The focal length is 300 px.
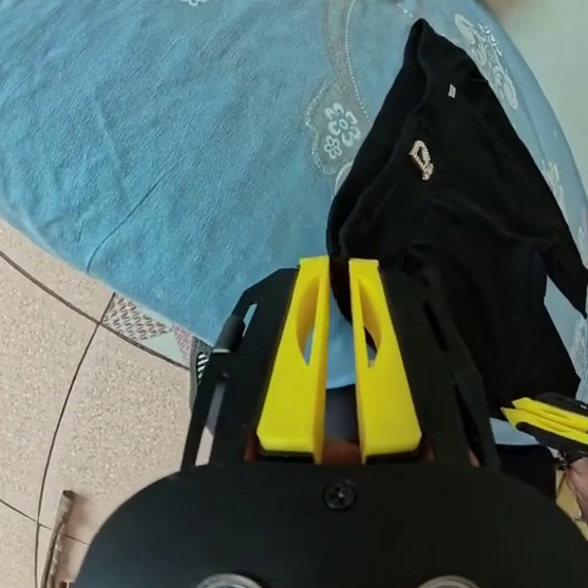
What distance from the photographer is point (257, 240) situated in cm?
18.5

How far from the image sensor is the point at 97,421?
22.43 inches

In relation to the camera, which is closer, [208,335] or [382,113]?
[208,335]

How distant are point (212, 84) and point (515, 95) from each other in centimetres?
66.4

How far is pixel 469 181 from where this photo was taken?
11.60 inches

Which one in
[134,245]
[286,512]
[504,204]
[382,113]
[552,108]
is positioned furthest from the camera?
[552,108]

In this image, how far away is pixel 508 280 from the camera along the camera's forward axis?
32.4 centimetres

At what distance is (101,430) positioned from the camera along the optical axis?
572 mm

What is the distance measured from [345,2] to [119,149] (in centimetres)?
29.6

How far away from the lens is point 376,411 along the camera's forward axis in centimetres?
6.8

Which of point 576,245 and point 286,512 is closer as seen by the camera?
point 286,512

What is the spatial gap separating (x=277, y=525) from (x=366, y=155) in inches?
9.78

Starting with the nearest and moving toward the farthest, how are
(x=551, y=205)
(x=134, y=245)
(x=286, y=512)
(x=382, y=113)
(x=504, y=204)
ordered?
(x=286, y=512), (x=134, y=245), (x=382, y=113), (x=504, y=204), (x=551, y=205)

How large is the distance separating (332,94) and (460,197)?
0.582ft

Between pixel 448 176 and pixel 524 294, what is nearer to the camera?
pixel 448 176

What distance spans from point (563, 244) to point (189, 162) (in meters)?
0.772

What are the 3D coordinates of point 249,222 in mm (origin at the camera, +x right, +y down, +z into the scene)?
(-28, -44, 183)

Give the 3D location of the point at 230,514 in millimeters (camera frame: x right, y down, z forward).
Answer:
(-13, 42, 48)

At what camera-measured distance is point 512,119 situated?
16.20 inches

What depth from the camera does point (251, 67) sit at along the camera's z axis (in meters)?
0.182

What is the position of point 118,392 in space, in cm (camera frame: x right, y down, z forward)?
(-39.9, 22.3, 59.8)

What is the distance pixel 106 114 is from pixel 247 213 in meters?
0.111

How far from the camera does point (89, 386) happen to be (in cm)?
56.9
